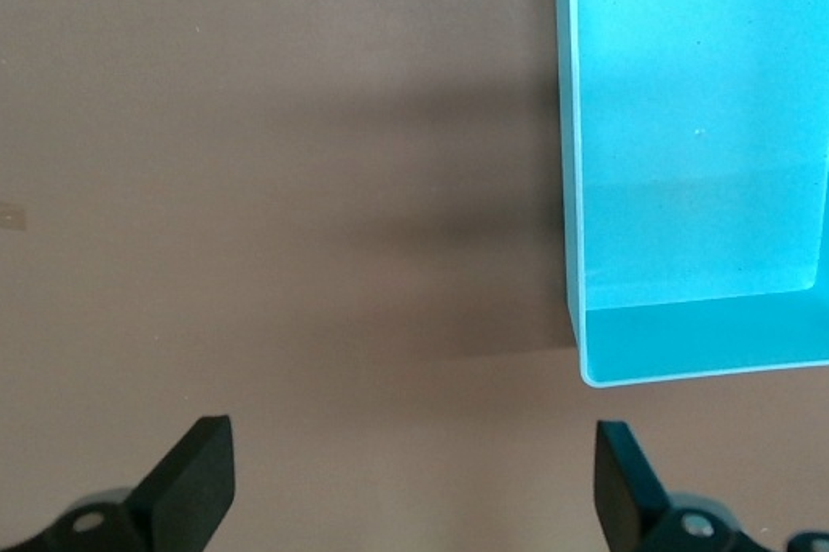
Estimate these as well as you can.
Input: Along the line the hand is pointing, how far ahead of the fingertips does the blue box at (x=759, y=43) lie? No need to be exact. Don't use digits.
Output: Thirteen inches
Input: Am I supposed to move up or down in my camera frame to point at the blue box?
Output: Up
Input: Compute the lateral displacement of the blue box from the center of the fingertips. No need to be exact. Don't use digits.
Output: Right: ten inches
